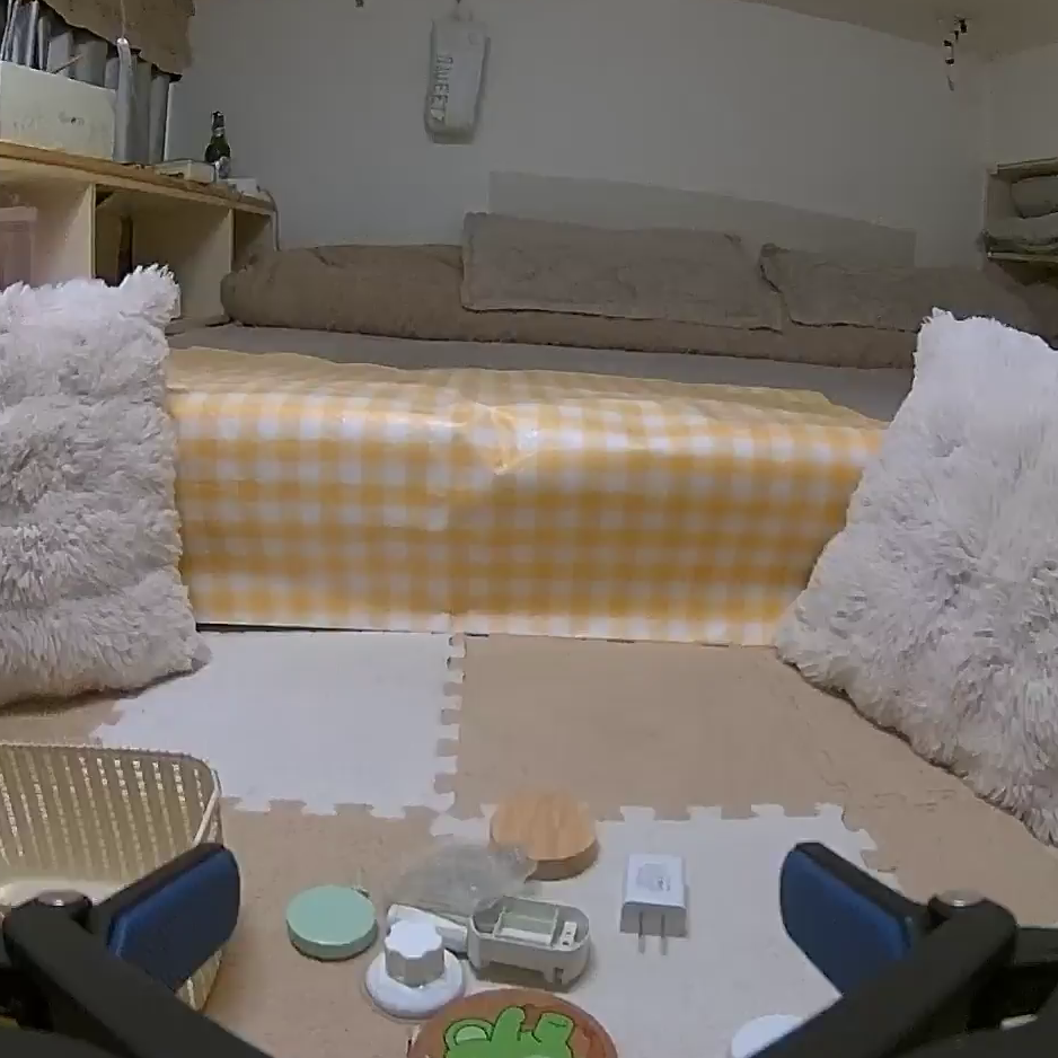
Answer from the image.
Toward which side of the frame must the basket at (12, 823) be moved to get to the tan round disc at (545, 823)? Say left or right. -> Right.
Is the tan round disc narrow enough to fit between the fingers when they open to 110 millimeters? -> Yep.
